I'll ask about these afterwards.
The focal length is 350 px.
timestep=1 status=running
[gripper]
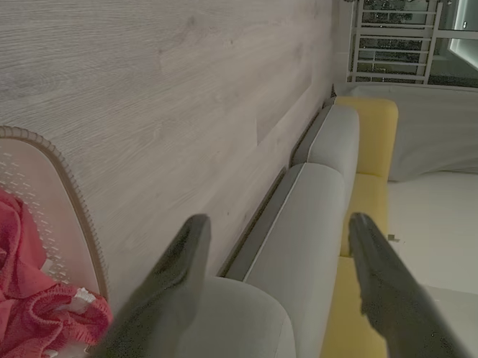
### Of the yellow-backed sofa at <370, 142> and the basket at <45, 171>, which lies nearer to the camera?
The basket

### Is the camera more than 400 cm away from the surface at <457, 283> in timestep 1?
No

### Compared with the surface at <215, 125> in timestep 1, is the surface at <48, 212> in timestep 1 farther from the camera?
No

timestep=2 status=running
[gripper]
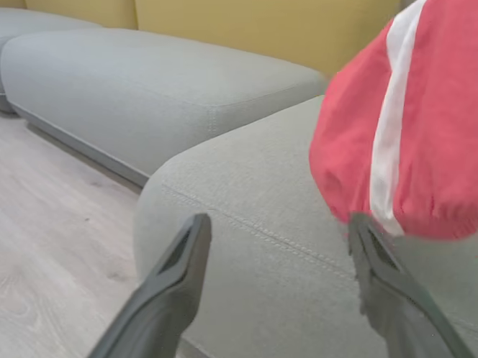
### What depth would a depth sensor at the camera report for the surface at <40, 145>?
141.1 cm

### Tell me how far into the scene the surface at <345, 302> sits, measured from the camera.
32.7 cm

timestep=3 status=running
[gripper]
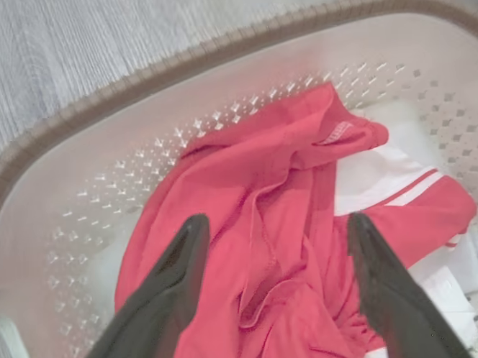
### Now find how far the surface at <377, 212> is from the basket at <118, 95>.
18.7 cm

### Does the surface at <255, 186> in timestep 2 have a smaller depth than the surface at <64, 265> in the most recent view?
No

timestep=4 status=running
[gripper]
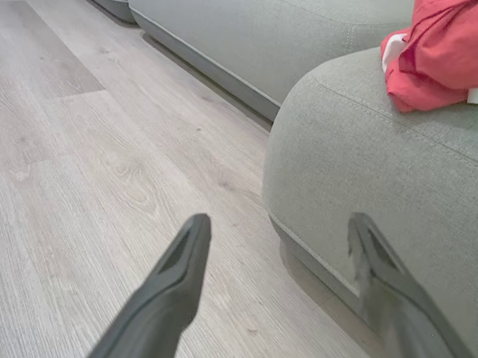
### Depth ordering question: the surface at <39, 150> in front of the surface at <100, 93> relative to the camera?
Yes

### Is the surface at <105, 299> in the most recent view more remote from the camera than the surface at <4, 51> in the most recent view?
No

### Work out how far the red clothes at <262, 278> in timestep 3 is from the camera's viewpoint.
22.1 cm

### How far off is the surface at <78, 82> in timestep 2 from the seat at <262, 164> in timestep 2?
82.8 cm

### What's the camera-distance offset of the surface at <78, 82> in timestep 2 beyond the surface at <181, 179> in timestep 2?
59.6 cm

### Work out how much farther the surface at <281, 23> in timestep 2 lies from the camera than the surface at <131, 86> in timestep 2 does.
27.6 cm

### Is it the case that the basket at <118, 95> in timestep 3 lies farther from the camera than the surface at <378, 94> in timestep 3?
No

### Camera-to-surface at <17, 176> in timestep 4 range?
79.9 cm

